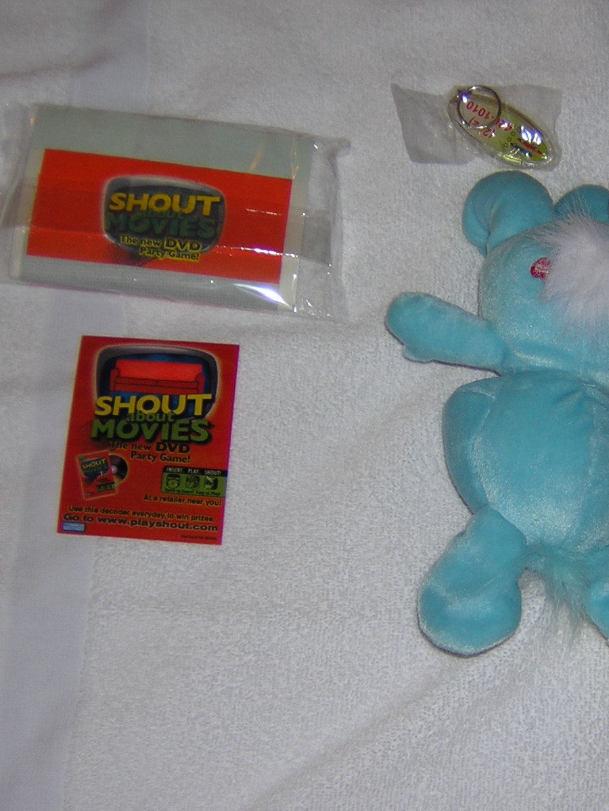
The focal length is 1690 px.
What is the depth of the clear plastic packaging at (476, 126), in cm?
99.7
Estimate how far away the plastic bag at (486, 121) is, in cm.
99.7
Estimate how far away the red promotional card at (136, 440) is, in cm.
93.4
